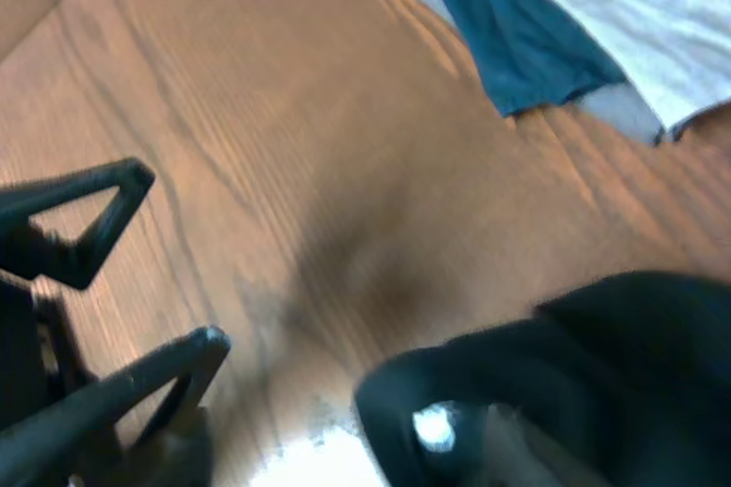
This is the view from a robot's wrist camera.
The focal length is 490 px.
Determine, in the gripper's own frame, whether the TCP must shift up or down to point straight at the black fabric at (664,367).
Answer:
Down.
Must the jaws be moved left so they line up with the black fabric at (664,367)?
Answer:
No.
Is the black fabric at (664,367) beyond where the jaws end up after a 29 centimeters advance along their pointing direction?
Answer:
No.
